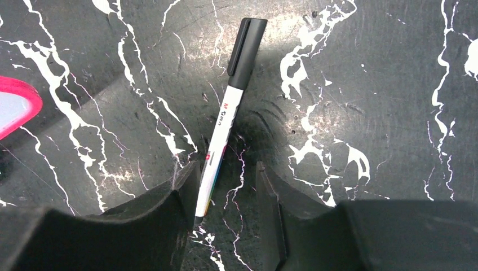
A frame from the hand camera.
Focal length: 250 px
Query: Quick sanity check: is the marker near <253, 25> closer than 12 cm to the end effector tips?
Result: Yes
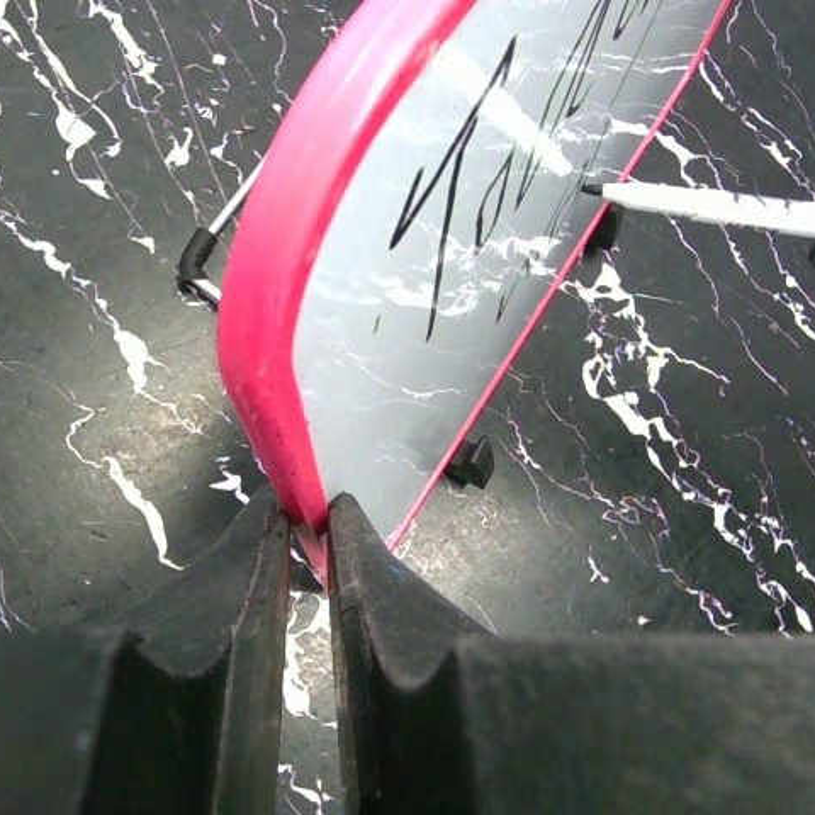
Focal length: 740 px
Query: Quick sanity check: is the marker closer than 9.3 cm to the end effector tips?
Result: No
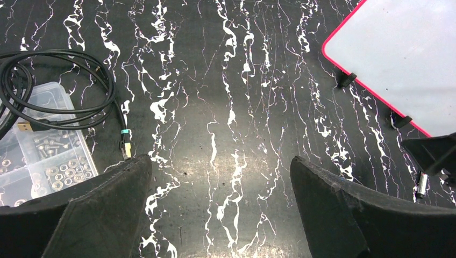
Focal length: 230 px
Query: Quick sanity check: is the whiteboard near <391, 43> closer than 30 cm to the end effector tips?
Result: No
